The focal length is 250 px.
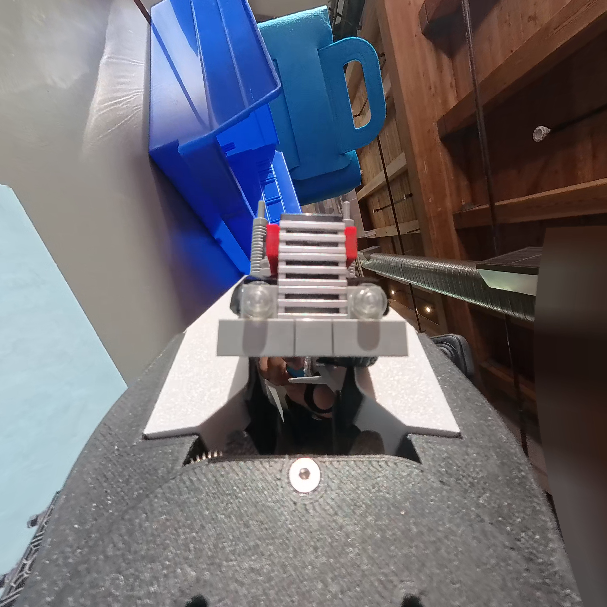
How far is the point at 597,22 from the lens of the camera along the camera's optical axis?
1.668m

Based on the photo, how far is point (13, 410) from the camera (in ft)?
0.212

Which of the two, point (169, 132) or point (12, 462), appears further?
point (169, 132)

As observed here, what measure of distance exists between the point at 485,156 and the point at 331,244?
3.231 meters

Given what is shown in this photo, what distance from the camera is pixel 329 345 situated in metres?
0.066

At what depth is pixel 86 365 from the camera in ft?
0.287

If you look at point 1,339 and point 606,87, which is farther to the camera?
point 606,87

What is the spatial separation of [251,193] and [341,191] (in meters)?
0.255

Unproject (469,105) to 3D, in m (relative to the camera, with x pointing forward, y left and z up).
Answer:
(2.808, -1.835, 2.184)

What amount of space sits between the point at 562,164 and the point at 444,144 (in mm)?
1527

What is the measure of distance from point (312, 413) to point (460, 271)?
3129mm

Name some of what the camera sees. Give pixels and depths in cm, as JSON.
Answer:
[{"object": "small lego truck", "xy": [312, 279], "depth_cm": 7.9}, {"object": "teal felt bag", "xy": [315, 98], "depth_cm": 49.5}]

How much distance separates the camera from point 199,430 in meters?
0.062

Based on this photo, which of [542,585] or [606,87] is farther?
[606,87]

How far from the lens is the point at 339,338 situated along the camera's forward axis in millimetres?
66

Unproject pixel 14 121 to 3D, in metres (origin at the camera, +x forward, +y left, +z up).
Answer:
(0.089, 0.101, 0.064)

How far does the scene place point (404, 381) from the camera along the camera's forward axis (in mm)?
74

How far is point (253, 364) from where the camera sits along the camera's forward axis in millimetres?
83
